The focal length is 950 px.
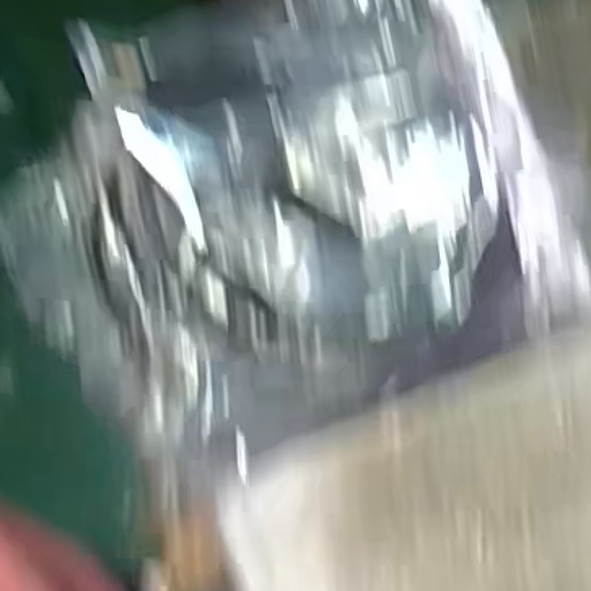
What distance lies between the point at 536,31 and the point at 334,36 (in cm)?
22.0

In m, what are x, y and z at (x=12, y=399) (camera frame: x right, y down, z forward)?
(-0.417, 0.154, 1.434)

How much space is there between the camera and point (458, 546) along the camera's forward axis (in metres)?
0.458

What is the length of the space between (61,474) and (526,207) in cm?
105.2

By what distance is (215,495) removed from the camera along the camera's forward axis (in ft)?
1.642

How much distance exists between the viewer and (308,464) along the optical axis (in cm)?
49.3

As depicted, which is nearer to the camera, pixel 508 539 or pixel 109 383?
pixel 508 539

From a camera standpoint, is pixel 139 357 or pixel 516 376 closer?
pixel 516 376

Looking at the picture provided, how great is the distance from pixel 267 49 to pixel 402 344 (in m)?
0.209

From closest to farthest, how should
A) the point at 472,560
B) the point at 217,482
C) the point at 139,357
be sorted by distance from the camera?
1. the point at 472,560
2. the point at 217,482
3. the point at 139,357

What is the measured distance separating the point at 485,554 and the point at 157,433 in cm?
20.1

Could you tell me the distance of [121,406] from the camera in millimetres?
577

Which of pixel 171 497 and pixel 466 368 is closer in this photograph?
pixel 466 368

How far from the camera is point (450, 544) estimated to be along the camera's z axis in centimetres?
45.9

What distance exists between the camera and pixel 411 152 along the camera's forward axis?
56.6 centimetres

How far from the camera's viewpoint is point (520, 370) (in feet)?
1.632

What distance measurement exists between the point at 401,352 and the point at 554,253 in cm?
10.0

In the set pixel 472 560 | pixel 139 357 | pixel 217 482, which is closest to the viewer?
pixel 472 560

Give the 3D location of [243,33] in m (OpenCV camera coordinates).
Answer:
(-0.033, -0.165, 0.606)

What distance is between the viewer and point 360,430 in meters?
0.501

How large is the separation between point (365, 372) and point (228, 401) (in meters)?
0.077

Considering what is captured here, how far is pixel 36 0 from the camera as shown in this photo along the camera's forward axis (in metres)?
1.836

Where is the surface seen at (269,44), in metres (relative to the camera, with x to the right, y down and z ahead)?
(-0.016, -0.157, 0.599)
